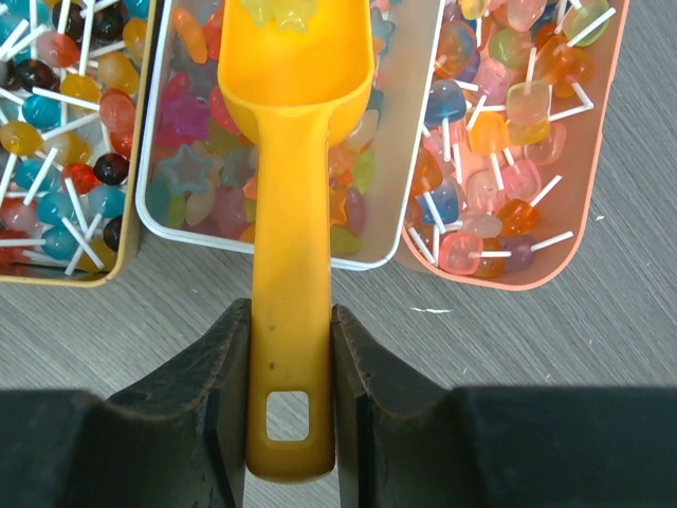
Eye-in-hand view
What distance is the spot at [542, 197] from the camera at? In millimetres, please. Return JSON. -> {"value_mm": 246}
Of the spot at [260, 284] and the spot at [669, 153], which lies nearer to the camera? Return JSON. -> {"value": "spot at [260, 284]"}
Tell me the distance between the camera and the spot at [126, 113]. In millimetres, please. Return JSON. -> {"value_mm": 182}
Nearer to camera: the spot at [196, 30], or the spot at [347, 298]? Return JSON. -> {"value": "spot at [196, 30]"}
